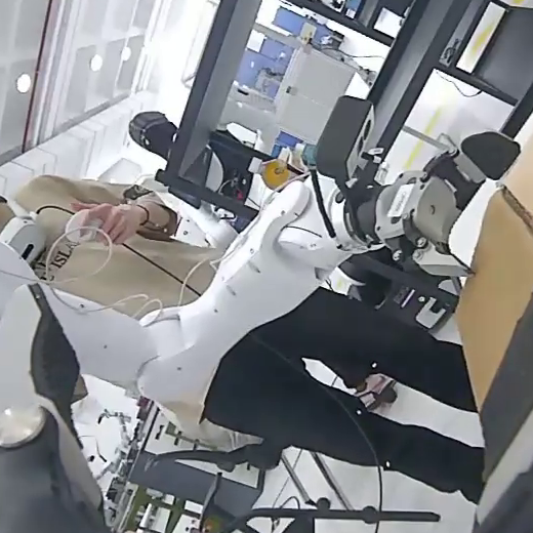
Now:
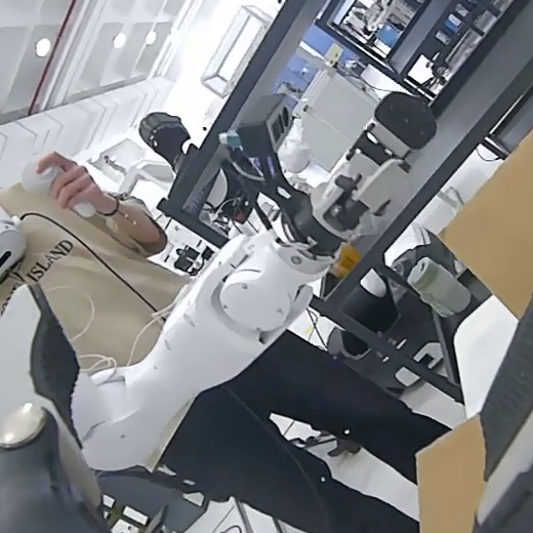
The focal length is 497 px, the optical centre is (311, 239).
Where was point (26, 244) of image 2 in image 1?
[45, 236]
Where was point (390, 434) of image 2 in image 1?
[416, 356]
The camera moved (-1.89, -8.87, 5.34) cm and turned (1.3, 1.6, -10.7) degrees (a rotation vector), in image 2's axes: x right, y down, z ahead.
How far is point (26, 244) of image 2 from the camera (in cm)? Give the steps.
In image 1: (45, 236)
Lens distortion: small
Corrected for the turn = (45, 236) rotated by (-1.3, -1.6, 10.7) degrees = (31, 196)
Disparity in y = 196 - 244 = -48 px
Pixels from centre = 196 - 239 = -43 px
Depth = (focal length × move down - pixels from centre × move ahead) / disparity = (497 × (-8.87) - (-43) × 5.34) / (-48) = (-4408.39 - (-229.62)) / (-48) = -4178.77 / (-48) = 87.1 cm
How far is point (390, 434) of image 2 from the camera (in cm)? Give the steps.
In image 1: (416, 356)
Lens distortion: small
Corrected for the turn = (416, 356) rotated by (-1.3, -1.6, 10.7) degrees = (378, 384)
Disparity in y = 384 - 434 = -50 px
Pixels from centre = 384 - 239 = 145 px
Depth = (focal length × move down - pixels from centre × move ahead) / disparity = (497 × (-8.87) - 145 × 5.34) / (-50) = (-4408.39 - 774.3) / (-50) = -5182.69 / (-50) = 103.7 cm
